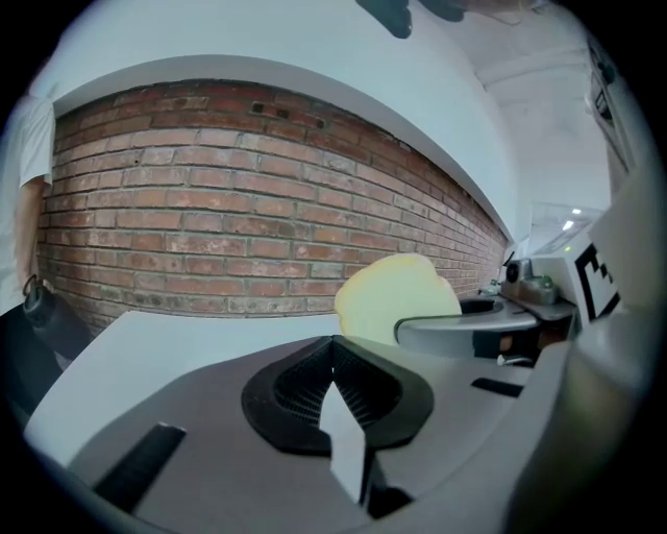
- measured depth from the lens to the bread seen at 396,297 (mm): 117
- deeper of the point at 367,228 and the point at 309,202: point at 367,228
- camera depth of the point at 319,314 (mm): 532
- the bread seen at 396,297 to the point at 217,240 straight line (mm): 439
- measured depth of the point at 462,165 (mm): 511
